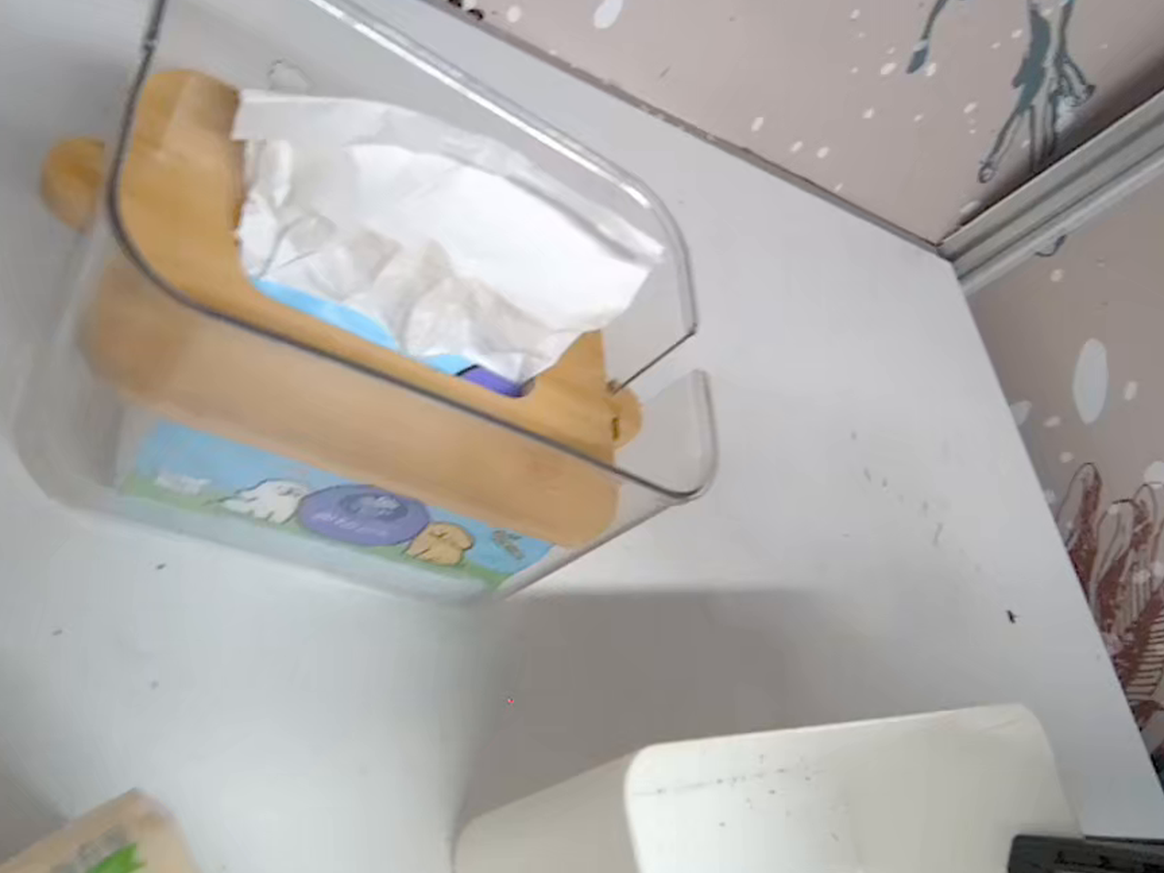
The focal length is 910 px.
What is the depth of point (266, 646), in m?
0.287
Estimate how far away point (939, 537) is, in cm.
58.4
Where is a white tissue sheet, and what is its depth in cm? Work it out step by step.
Pixel: (403, 216)
Endpoints: (246, 147), (607, 323)
Size in the image = √((607 - 246)² + (323 - 147)²) = 402 px
Actual size ≈ 11.6 cm
Depth = focal length · actual size / size in the image = 910 · 11.6 / 402 = 26.3 cm
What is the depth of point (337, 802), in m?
0.280
